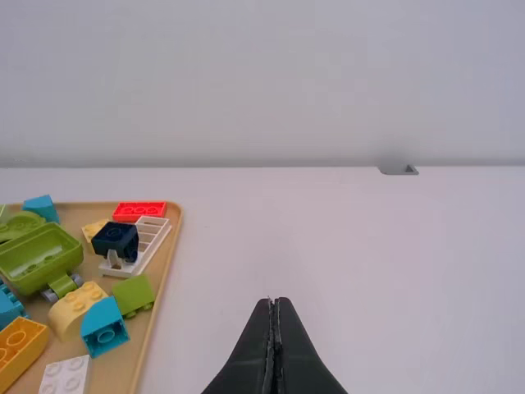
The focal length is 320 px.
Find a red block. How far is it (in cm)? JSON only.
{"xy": [130, 211], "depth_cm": 43.3}
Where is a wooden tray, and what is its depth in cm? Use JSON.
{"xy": [116, 371], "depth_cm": 25.8}
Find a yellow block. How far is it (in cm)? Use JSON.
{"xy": [25, 338], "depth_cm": 25.7}
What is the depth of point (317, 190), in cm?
49.9
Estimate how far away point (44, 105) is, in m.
0.522
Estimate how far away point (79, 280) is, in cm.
32.2
